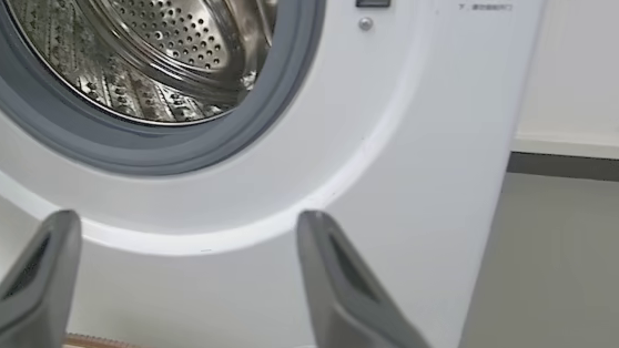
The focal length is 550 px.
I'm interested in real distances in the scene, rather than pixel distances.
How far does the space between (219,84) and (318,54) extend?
45.3 centimetres

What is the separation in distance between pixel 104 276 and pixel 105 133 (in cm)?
15.9

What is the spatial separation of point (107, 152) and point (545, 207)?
0.768 m

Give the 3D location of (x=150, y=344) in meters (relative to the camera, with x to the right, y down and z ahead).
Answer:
(-0.181, 0.196, 0.602)

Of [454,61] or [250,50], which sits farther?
[250,50]

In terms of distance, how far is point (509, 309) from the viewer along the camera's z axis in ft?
2.653

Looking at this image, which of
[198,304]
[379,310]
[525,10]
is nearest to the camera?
[379,310]

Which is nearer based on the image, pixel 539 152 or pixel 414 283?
pixel 414 283

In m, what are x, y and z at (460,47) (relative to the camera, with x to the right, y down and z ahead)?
(0.091, -0.079, 0.377)

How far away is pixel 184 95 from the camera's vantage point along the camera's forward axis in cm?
80.7

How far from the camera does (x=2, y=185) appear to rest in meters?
0.516

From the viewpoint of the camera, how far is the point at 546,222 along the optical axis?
97.3 cm

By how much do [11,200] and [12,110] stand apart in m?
0.099

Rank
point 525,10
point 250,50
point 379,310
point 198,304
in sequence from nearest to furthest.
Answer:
point 379,310 → point 525,10 → point 198,304 → point 250,50

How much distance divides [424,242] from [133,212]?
0.265 metres

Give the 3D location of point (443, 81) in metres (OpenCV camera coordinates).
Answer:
(0.084, -0.060, 0.391)

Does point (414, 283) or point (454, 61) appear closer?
point (454, 61)

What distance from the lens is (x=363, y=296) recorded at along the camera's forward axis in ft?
0.310

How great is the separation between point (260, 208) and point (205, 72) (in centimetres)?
41.5

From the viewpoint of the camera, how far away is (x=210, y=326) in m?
0.565

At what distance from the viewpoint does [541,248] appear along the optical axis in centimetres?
92.0

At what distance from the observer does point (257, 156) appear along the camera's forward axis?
467 mm

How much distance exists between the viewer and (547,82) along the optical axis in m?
0.991
